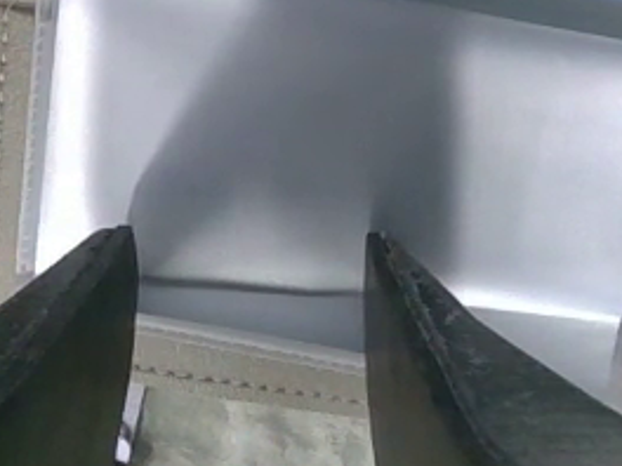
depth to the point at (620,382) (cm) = 16.3
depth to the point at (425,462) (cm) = 8.6
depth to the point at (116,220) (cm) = 15.7
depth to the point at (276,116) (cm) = 14.3
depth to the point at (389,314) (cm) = 11.6
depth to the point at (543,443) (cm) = 7.8
